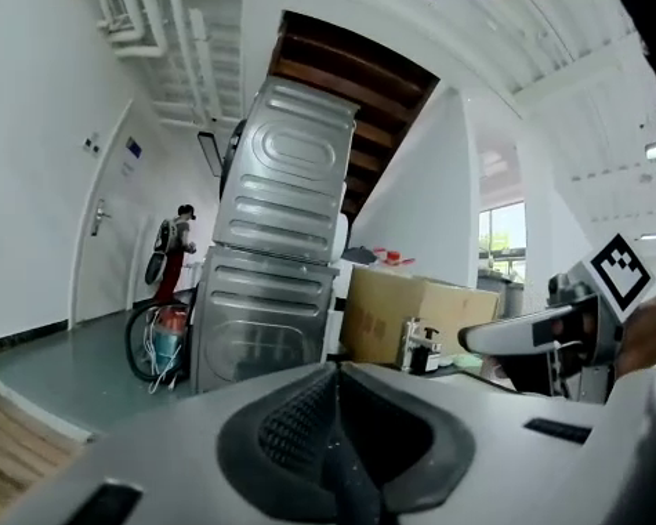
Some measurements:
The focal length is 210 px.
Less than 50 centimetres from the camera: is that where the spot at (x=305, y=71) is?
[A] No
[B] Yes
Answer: [A] No
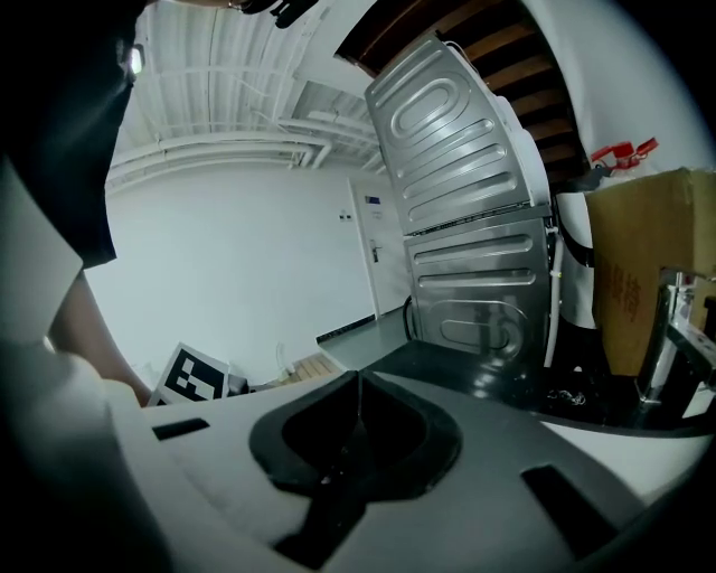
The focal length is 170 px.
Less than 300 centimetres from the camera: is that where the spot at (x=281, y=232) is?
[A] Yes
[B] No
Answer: [A] Yes
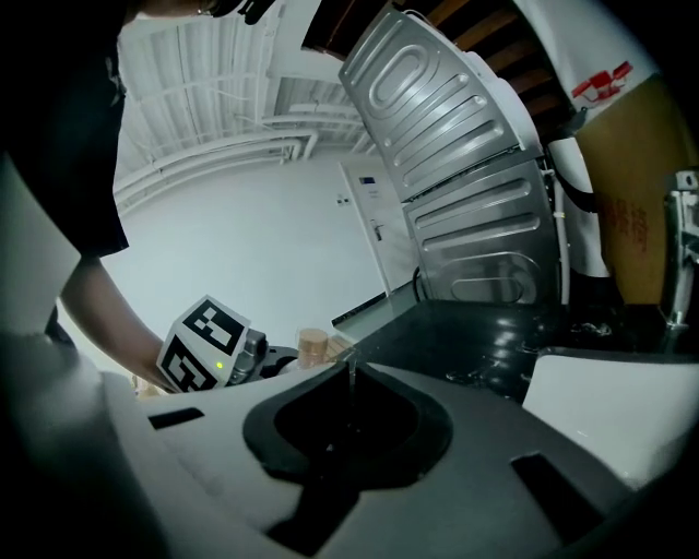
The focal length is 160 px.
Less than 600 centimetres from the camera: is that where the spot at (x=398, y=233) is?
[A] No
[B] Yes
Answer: [B] Yes
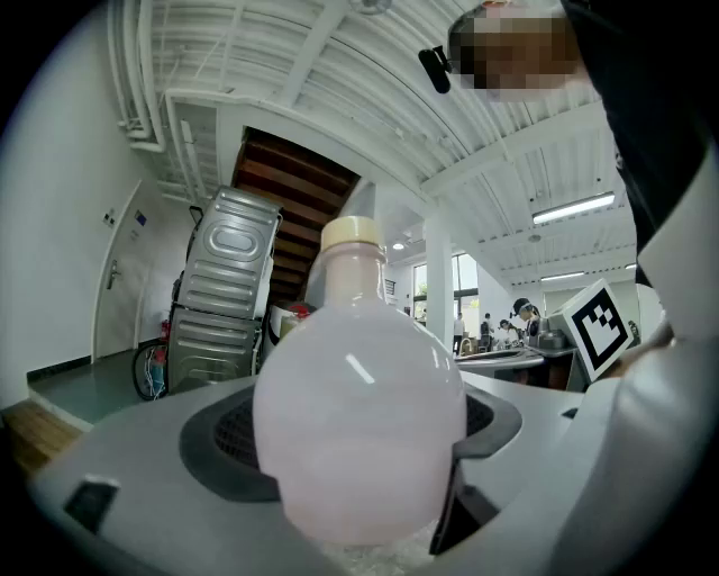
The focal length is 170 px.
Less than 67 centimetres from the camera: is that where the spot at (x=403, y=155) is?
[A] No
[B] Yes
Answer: [A] No
